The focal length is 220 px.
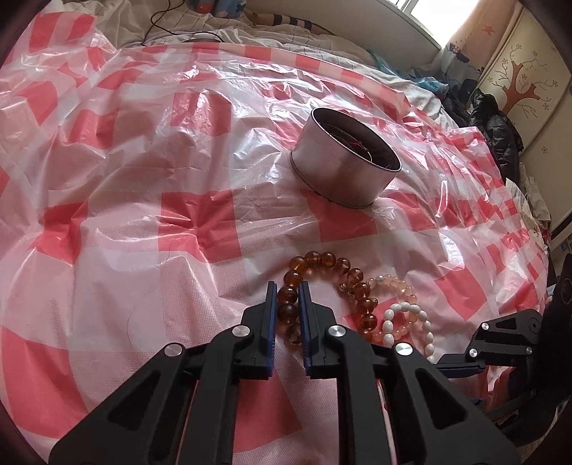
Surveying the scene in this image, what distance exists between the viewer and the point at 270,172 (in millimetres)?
173

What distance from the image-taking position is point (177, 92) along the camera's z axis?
0.162 m

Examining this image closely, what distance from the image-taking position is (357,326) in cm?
12.9

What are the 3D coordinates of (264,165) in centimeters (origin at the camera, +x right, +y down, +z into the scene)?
(-1.7, -5.6, 17.5)

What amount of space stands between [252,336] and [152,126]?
6.46 inches

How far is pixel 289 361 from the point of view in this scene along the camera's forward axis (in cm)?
9.7

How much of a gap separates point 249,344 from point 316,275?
0.252 ft

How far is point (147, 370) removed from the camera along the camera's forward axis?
0.169 feet

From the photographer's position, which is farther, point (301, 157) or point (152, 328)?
point (301, 157)

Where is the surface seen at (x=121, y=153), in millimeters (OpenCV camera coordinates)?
(-120, -59, 122)

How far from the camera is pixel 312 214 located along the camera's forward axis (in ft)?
0.531

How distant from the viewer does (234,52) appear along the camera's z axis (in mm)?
335

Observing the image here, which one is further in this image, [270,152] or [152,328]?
[270,152]

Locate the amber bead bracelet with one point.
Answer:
(336,286)

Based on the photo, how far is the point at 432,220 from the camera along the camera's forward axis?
0.794 ft

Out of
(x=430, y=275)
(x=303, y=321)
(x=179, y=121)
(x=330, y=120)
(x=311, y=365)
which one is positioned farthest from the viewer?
(x=330, y=120)

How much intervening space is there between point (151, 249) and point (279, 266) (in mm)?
78

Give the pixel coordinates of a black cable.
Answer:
(167, 31)

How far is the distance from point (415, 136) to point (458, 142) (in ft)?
1.275
